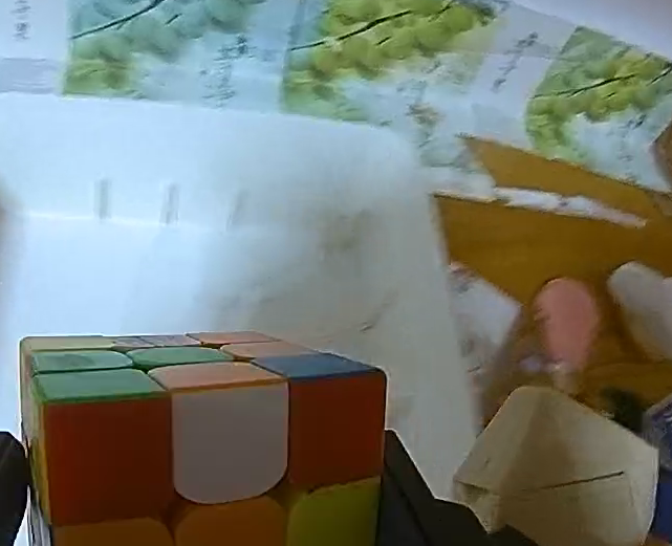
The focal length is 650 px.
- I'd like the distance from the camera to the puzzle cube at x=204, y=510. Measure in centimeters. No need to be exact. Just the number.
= 9
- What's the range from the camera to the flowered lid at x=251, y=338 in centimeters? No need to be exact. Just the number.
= not in the image
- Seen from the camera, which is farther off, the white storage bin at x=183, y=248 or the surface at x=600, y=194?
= surface at x=600, y=194
